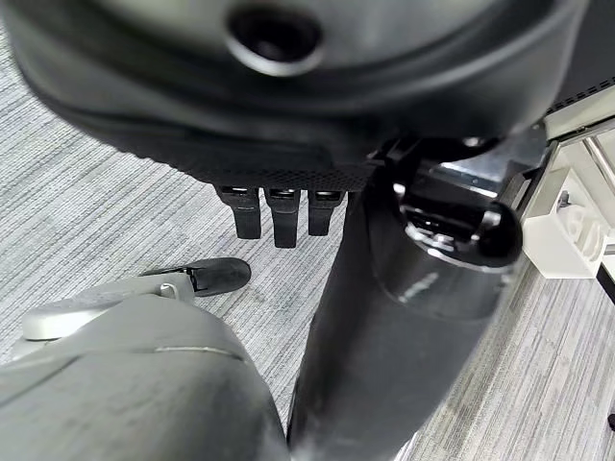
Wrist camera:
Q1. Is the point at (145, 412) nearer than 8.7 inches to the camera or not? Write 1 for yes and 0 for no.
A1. 1

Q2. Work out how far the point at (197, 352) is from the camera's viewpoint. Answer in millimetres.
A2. 131 millimetres or so.

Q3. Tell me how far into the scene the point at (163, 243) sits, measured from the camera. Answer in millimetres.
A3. It's 548 millimetres away.

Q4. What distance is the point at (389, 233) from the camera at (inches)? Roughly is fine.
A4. It's about 3 inches away.

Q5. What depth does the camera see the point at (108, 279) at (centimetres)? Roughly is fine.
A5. About 51 centimetres from the camera.

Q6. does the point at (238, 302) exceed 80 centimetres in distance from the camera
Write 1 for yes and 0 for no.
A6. 0

